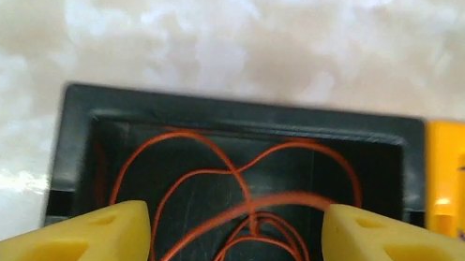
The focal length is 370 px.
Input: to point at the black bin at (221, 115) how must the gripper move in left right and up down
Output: left 0.5 centimeters, then up 1.3 centimeters
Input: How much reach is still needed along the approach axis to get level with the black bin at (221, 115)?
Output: 3.1 centimeters
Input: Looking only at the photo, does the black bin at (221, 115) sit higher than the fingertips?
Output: yes
